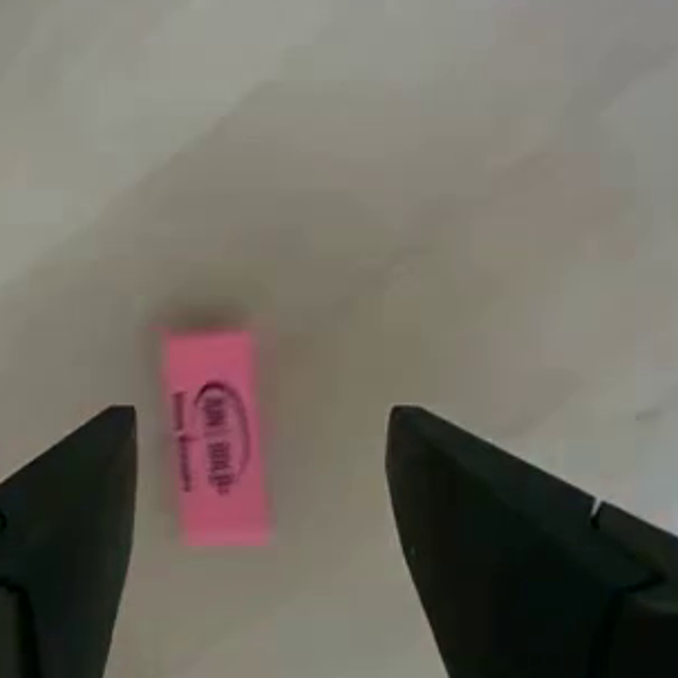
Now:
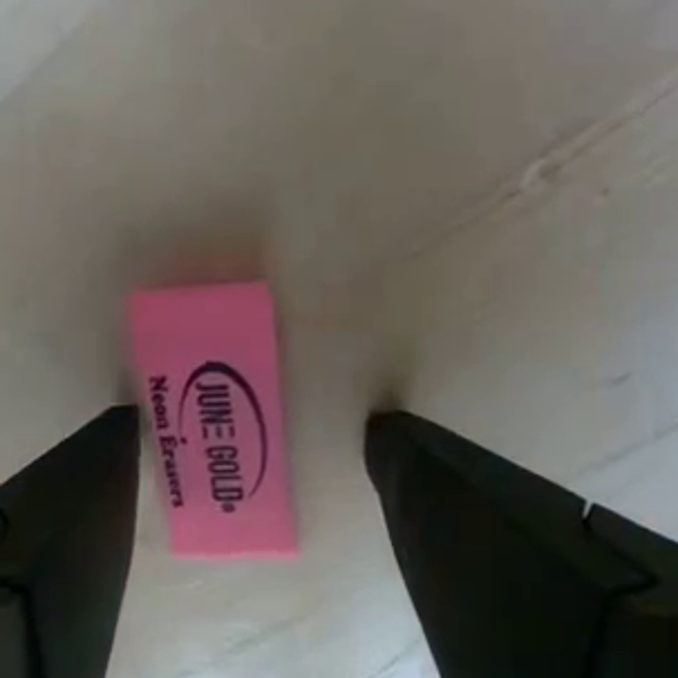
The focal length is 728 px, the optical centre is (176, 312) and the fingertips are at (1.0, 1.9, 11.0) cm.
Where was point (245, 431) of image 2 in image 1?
[234, 430]
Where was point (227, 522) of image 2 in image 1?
[221, 504]
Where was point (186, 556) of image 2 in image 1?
[191, 536]
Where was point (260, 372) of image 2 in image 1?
[245, 388]
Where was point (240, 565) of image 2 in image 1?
[230, 548]
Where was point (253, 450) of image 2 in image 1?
[240, 445]
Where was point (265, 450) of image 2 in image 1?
[248, 445]
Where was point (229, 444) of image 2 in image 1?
[223, 441]
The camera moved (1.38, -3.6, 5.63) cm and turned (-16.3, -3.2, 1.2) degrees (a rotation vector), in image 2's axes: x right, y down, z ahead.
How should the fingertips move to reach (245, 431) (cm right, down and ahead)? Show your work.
In image 1: (234, 430)
Lens distortion: small
Without the rotation = (234, 430) rotated by (16.3, 3.2, -1.2) degrees = (275, 220)
Disparity in y = 220 - 431 = -211 px
Pixels from centre = 220 - 312 = -92 px
Depth = (focal length · move down - pixels from centre · move ahead) / disparity = (728 · (-3.6) - (-92) · 5.63) / (-211) = (-2620.8 - (-517.96)) / (-211) = -2102.84 / (-211) = 10.0 cm
Right of the camera = (x - centre x) · depth / focal length = (245 - 176) · 10.0 / 728 = 0.9 cm
Down from the camera = (y - centre y) · depth / focal length = (431 - 312) · 10.0 / 728 = 1.6 cm
From the fingertips = (right, down, depth) - fingertips = (0.9, 1.6, 10.0) - (1.0, 1.9, 11.0) = (-0.1, -0.3, -1.0) cm
Would closing now pinch that exact spot? yes
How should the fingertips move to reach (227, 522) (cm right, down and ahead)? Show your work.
In image 1: (221, 504)
Lens distortion: small
Without the rotation = (221, 504) rotated by (16.3, 3.2, -1.2) degrees = (262, 292)
Disparity in y = 292 - 522 = -230 px
Pixels from centre = 292 - 312 = -20 px
Depth = (focal length · move down - pixels from centre · move ahead) / disparity = (728 · (-3.6) - (-20) · 5.63) / (-230) = (-2620.8 - (-112.6)) / (-230) = -2508.2 / (-230) = 10.9 cm
Right of the camera = (x - centre x) · depth / focal length = (227 - 176) · 10.9 / 728 = 0.8 cm
Down from the camera = (y - centre y) · depth / focal length = (522 - 312) · 10.9 / 728 = 3.1 cm
From the fingertips = (right, down, depth) - fingertips = (0.8, 3.1, 10.9) - (1.0, 1.9, 11.0) = (-0.2, 1.2, -0.1) cm
Would closing now pinch that exact spot? maybe
